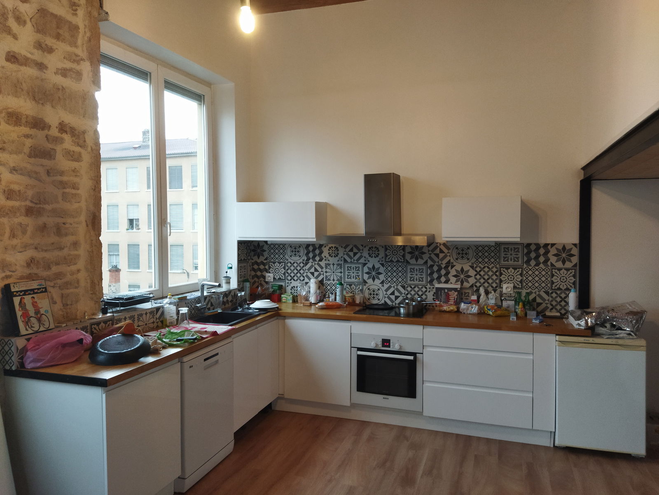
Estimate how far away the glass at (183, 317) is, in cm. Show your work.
Opposite edges: (181, 307), (180, 325)
Real size: about 13.4 cm
Size in pixels = sqrt((181 - 180)^2 + (325 - 307)^2) = 18 px
Focal length: about 510 px
Depth = focal length * real size / size in pixels = 510 * 13.4 / 18 = 379.7 cm
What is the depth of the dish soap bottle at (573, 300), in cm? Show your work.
Opposite edges: (573, 288), (573, 310)
Real size: about 17.7 cm
Size in pixels = 310 - 288 = 22 px
Depth = focal length * real size / size in pixels = 510 * 17.7 / 22 = 410.3 cm
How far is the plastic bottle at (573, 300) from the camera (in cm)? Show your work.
Opposite edges: (573, 288), (573, 310)
Real size: about 17.6 cm
Size in pixels = 310 - 288 = 22 px
Depth = focal length * real size / size in pixels = 510 * 17.6 / 22 = 408.0 cm
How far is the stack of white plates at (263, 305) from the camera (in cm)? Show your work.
Opposite edges: (249, 304), (278, 306)
Real size: about 25.7 cm
Size in pixels = sqrt((278 - 249)^2 + (306 - 304)^2) = 29 px
Depth = focal length * real size / size in pixels = 510 * 25.7 / 29 = 452.0 cm
